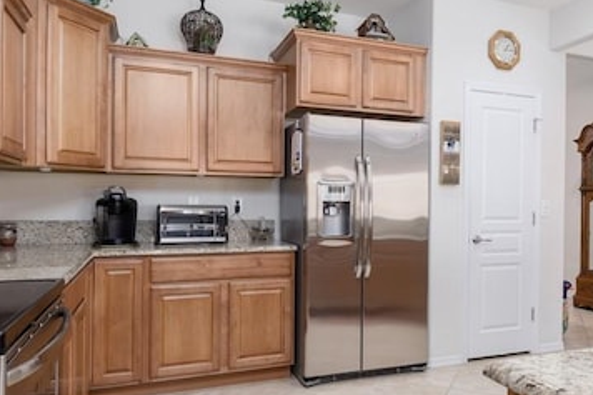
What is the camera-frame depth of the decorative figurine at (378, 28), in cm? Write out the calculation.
Opposite edges: (356, 30), (394, 34)
True span parallel to the image plane ≈ 27.0 cm
Span in pixels = sqrt((394 - 356)^2 + (34 - 30)^2) = 38 px
Focal length ≈ 500 px
Distance = focal length * true span / span in pixels = 500 * 27.0 / 38 = 355.3 cm
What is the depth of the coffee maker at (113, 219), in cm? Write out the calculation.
Opposite edges: (115, 186), (115, 245)
True span parallel to the image plane ≈ 37.0 cm
Span in pixels = 245 - 186 = 59 px
Distance = focal length * true span / span in pixels = 500 * 37.0 / 59 = 313.6 cm
